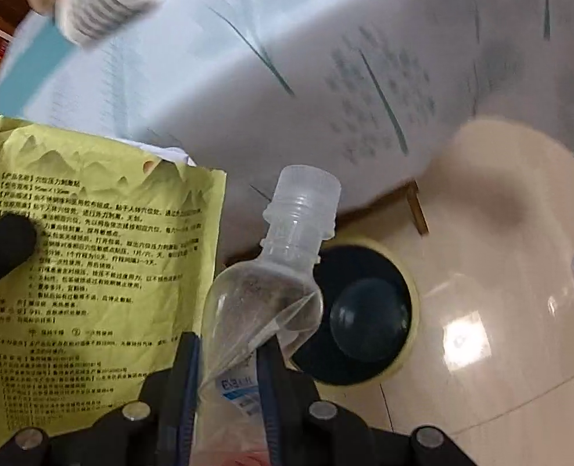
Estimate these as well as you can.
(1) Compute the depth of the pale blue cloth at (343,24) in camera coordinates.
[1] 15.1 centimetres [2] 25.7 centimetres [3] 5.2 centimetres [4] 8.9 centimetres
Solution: 1
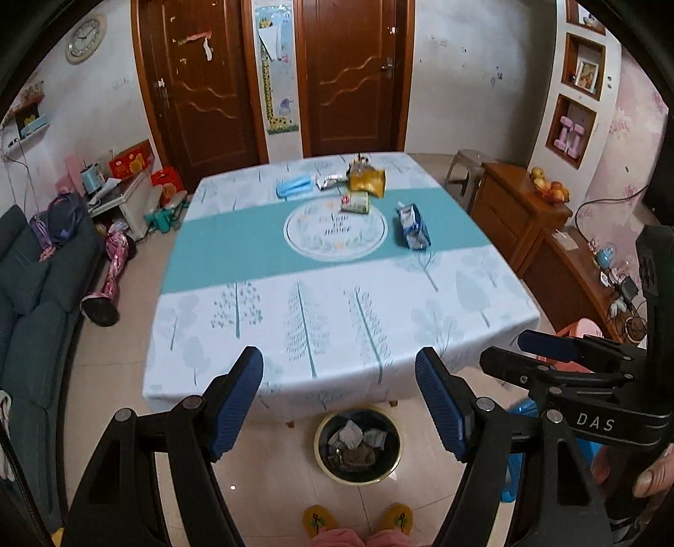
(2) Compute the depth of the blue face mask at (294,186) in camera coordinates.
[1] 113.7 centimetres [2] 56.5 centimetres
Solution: 2
